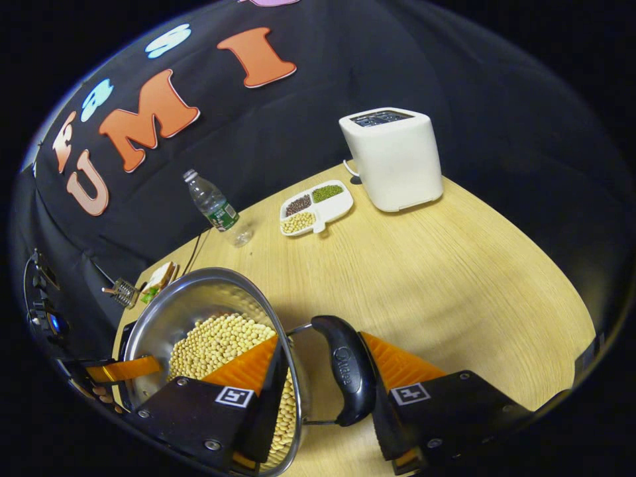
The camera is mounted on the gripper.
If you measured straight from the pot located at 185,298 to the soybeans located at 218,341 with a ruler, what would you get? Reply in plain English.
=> The pot located at 185,298 and the soybeans located at 218,341 sit about 3.0 inches from each other.
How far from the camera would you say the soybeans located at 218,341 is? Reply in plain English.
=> The distance from the camera to the soybeans located at 218,341 comes out to 7.9 inches.
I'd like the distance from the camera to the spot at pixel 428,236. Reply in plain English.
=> The spot at pixel 428,236 has a depth from the camera of 10.5 inches.
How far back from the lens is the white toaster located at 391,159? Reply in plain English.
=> The distance from the camera to the white toaster located at 391,159 is 10.1 inches.
